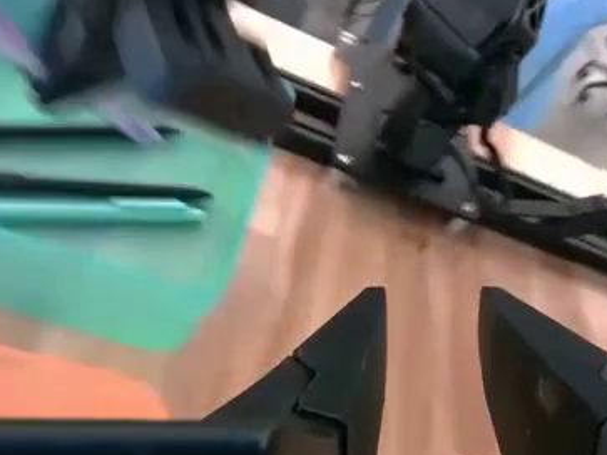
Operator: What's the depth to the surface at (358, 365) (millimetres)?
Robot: approx. 71 mm
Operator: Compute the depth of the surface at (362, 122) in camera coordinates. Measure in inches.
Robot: approx. 16.6 in
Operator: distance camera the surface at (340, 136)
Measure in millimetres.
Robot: approx. 407 mm
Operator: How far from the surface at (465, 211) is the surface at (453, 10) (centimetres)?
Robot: approx. 15.0 cm
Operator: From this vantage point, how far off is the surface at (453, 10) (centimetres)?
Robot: approx. 32.7 cm
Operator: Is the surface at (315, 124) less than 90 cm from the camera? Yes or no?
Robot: yes
